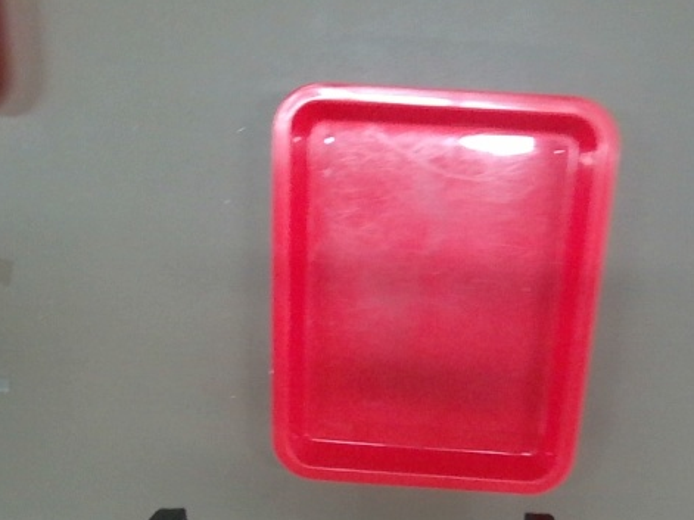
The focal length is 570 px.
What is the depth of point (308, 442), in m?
0.53
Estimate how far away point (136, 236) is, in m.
0.49
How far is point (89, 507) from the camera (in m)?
0.56
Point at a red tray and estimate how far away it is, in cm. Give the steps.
Location: (442, 215)
Endpoints: (426, 485), (448, 91)
Size in the image = sqrt((448 - 426)^2 + (485 - 91)^2) = 395 px
True size ≈ 33.0 cm
Depth = focal length * true size / size in the image = 570 * 33.0 / 395 = 47.6 cm
